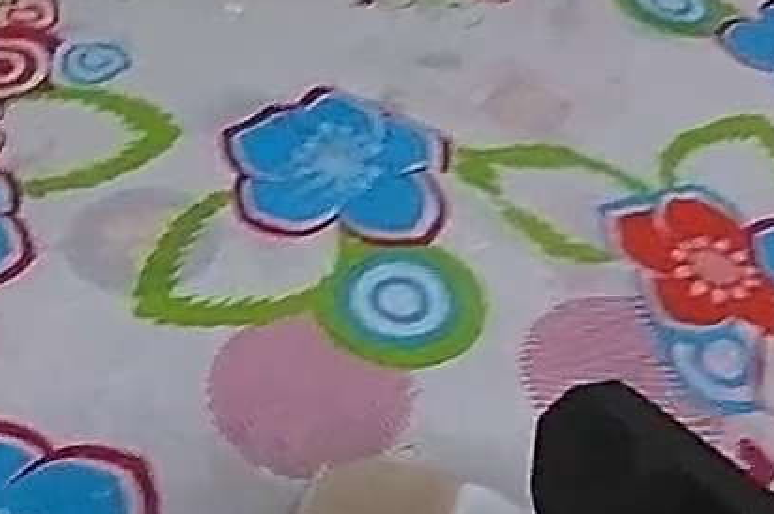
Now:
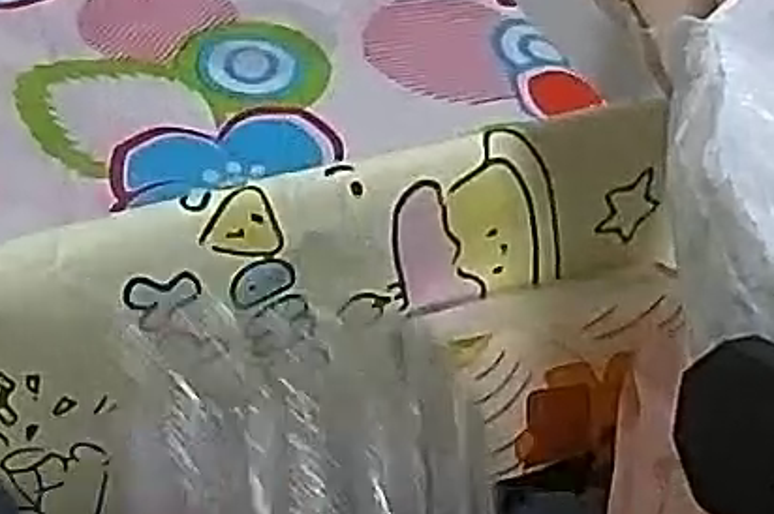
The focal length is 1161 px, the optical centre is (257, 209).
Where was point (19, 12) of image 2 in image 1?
out of view
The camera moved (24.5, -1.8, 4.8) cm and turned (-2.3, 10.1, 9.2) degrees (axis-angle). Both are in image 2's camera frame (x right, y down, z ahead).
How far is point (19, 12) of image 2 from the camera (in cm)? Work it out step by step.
Same point in image 1: out of view, so can't triangulate
Depth: about 38.8 cm
